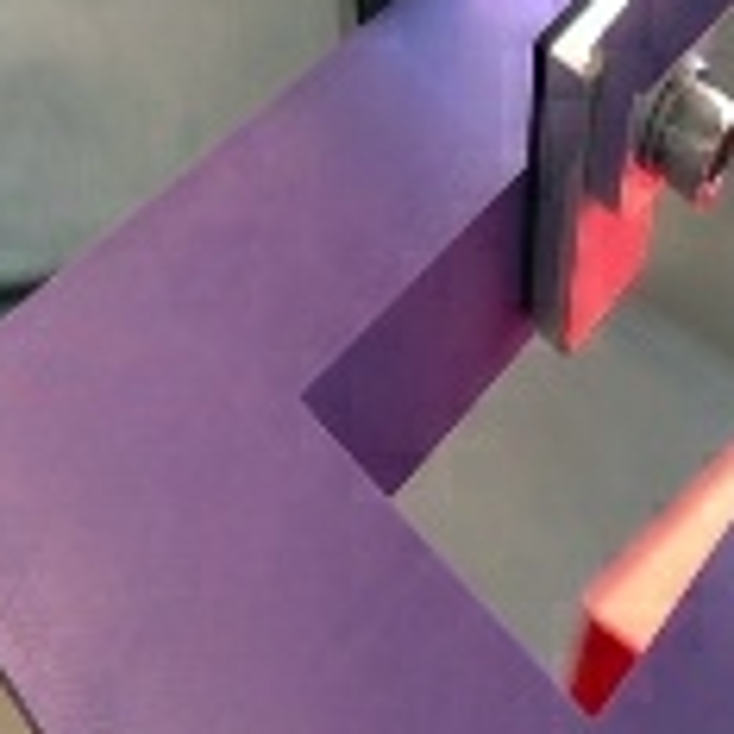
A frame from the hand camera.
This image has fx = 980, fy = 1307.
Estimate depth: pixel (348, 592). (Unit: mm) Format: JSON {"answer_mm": 94}
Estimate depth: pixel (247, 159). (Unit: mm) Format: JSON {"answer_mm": 124}
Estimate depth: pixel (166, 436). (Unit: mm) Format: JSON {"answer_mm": 103}
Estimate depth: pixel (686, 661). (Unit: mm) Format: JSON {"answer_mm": 89}
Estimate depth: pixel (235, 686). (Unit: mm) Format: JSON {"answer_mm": 89}
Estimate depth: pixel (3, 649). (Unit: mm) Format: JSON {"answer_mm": 93}
